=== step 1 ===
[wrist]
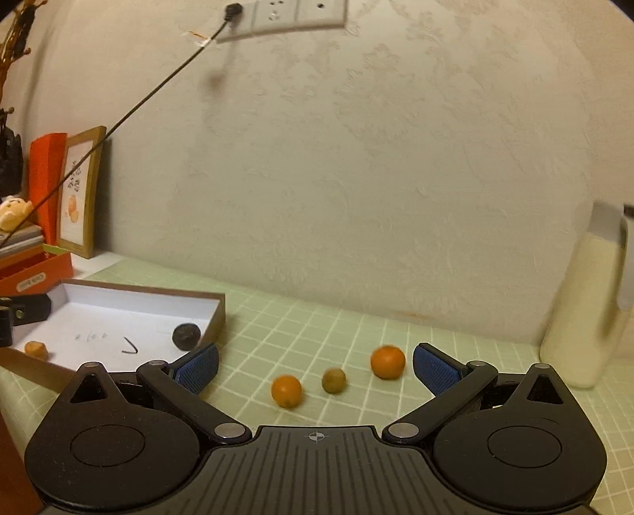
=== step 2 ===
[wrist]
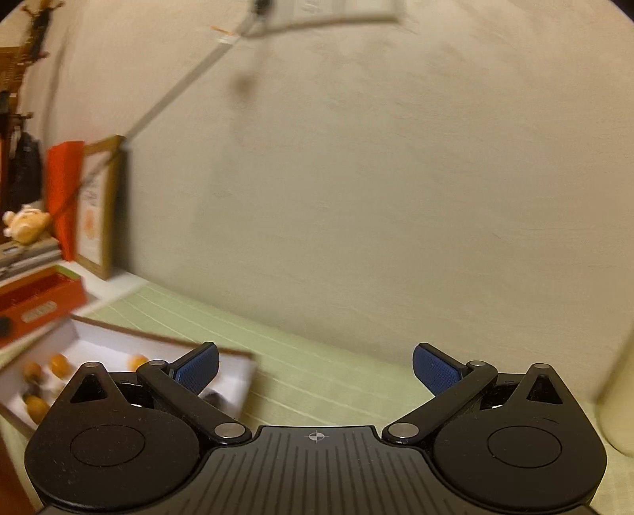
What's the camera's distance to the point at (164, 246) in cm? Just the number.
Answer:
58.3
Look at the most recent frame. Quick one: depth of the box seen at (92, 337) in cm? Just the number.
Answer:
35.9
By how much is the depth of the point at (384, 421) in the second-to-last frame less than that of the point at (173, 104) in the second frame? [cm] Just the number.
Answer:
20.4
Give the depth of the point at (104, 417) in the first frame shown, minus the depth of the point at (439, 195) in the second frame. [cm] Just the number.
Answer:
-29.5
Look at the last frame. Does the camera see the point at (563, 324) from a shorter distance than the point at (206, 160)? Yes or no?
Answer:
Yes
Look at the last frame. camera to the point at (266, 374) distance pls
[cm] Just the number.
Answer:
37.3
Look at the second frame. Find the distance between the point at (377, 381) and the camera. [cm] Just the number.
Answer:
37.0
